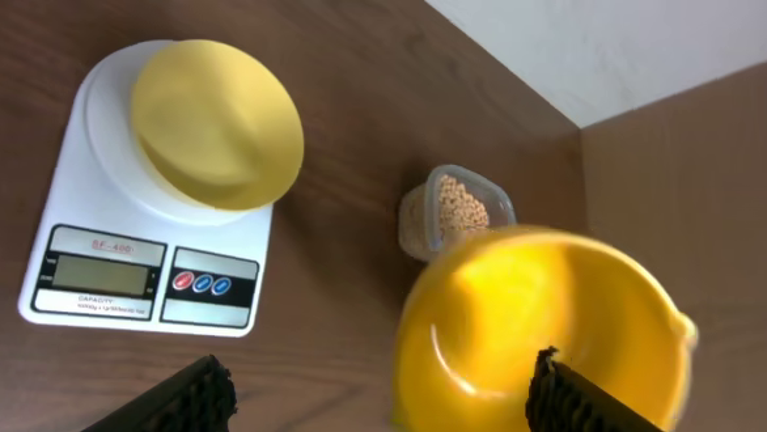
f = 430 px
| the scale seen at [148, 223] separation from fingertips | 266 mm |
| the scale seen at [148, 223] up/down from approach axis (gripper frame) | 51 mm down |
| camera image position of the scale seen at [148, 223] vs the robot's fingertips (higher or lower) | higher |
